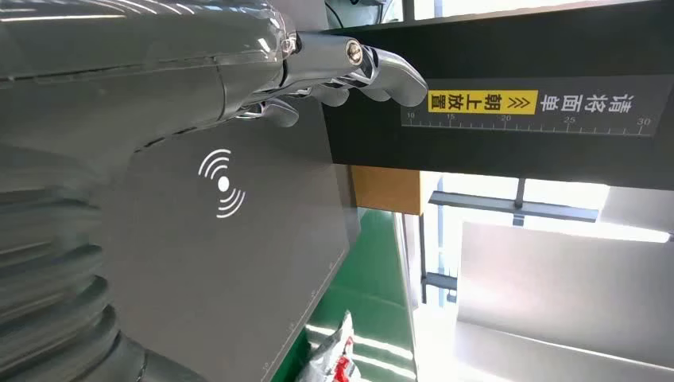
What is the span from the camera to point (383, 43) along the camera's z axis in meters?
0.294
